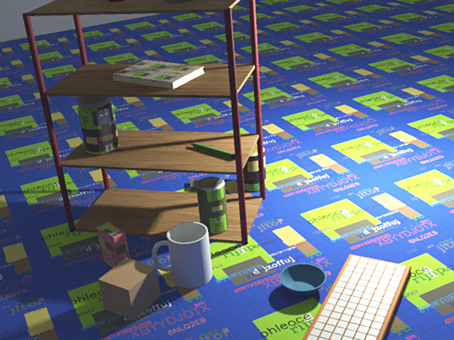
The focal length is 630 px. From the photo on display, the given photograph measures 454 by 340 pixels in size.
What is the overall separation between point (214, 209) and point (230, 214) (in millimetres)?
118

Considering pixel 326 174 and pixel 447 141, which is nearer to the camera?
pixel 326 174

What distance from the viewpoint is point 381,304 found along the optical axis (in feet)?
3.896

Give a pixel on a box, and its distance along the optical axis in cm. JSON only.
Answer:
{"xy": [112, 244], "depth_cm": 134.9}

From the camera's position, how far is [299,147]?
1888 mm

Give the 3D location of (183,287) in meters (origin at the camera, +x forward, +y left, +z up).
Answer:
(1.309, 0.090, -0.243)

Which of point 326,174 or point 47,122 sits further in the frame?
point 326,174

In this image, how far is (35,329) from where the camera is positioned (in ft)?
4.014

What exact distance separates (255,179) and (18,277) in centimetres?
62.4

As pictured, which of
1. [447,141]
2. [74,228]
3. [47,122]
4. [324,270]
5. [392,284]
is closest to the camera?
[392,284]

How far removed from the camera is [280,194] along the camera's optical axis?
1637 mm

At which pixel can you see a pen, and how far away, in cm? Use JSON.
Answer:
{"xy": [213, 150], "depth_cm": 145.5}

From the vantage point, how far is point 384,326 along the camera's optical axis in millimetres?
1135

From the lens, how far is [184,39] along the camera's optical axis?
3.151 meters

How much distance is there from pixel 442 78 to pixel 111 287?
1.623 meters

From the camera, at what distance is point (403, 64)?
99.64 inches

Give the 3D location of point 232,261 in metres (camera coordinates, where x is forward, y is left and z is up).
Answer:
(1.382, -0.012, -0.200)

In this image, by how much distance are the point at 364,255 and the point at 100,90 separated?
67.8 centimetres

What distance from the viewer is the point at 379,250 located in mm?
1376
